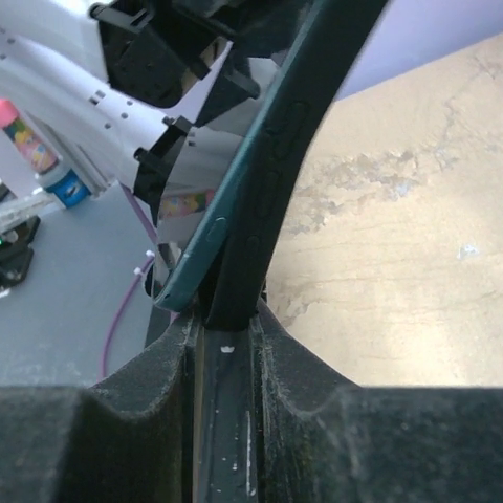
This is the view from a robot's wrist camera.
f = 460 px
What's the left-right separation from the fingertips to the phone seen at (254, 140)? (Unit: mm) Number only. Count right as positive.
6
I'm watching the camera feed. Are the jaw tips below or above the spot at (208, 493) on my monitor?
above
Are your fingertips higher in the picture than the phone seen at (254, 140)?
no
